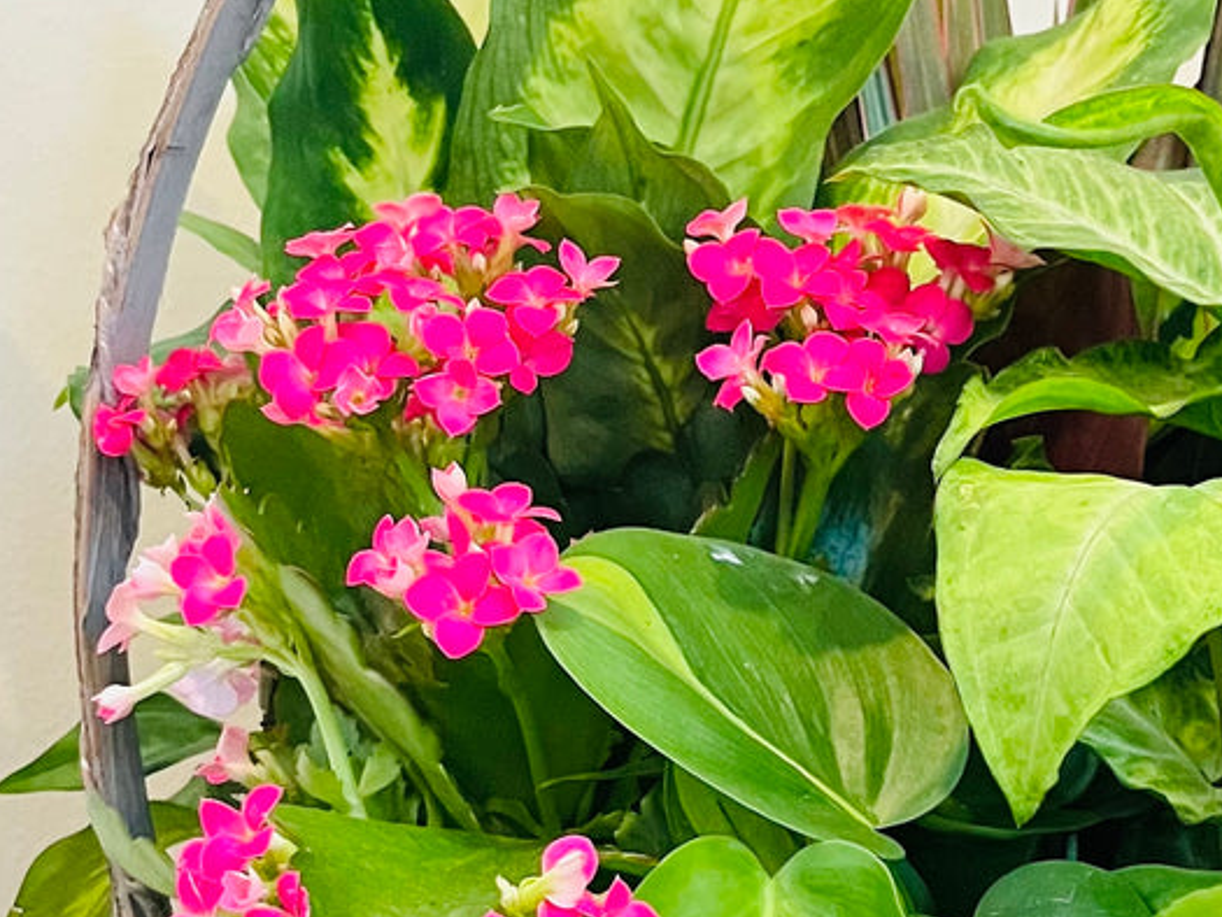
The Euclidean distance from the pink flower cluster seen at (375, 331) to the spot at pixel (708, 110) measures 108 millimeters.
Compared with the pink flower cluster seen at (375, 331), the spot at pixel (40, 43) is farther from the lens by 297 millimeters.
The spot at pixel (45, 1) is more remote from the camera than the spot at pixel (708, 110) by 211 millimeters.
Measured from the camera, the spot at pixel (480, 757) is 586 millimeters away.
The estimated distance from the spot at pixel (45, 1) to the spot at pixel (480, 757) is 325 millimeters.
